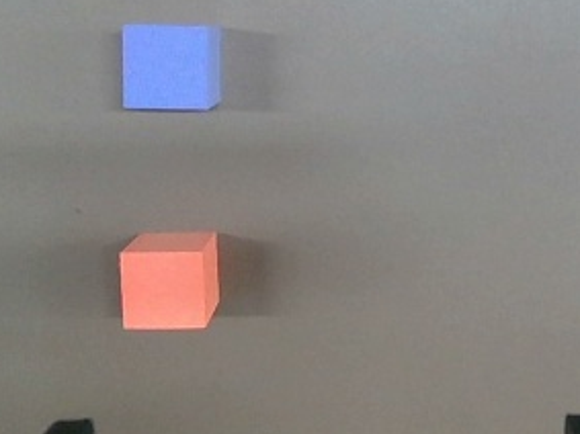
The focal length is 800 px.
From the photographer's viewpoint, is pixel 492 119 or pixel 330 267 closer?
pixel 492 119

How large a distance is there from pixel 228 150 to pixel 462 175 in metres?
0.191

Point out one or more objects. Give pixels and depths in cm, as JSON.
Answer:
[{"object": "purple block", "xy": [171, 68], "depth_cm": 58.0}, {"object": "orange block", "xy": [169, 281], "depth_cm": 61.2}]

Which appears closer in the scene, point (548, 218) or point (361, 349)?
point (548, 218)

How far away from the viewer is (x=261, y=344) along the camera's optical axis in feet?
2.268

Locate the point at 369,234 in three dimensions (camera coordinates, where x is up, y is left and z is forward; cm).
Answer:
(-1.4, -6.7, 65.8)

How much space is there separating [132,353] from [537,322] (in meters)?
0.345

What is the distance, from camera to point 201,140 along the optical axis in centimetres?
65.2

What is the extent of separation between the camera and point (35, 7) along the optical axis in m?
0.638

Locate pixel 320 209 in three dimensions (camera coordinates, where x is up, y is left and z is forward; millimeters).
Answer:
(7, -27, 657)

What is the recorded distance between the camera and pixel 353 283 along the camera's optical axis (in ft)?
2.198

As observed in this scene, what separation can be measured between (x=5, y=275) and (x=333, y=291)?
273 mm

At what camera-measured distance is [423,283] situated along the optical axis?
66.4 cm

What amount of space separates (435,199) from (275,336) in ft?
0.586

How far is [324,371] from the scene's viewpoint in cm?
69.2

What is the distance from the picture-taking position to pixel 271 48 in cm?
62.7

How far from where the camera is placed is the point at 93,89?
2.134 ft
